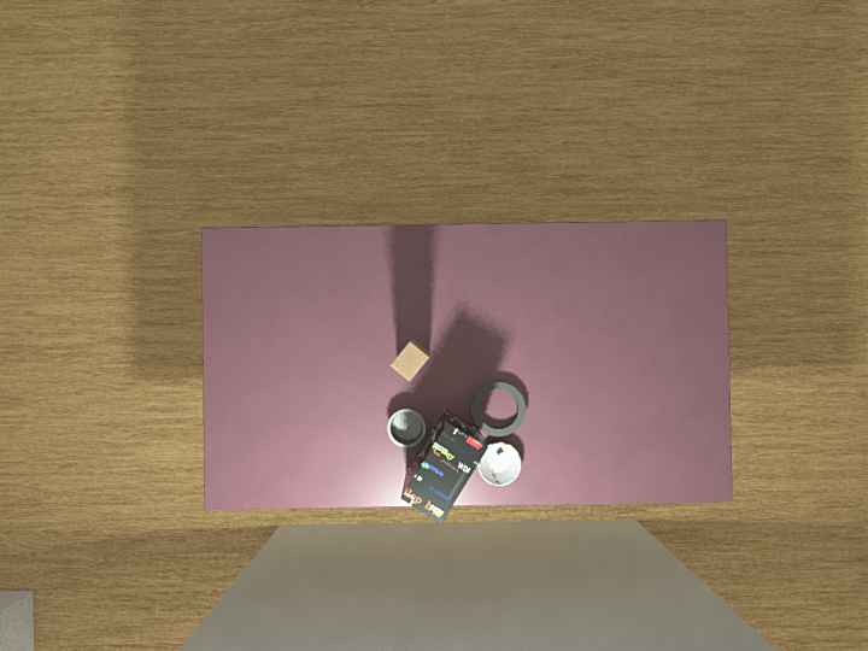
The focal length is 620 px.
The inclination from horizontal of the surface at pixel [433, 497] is 0°.
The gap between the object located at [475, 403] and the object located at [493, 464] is 1.3 centimeters.
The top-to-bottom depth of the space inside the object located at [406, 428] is 3.6 centimeters.
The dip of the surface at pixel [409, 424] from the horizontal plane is 0°.
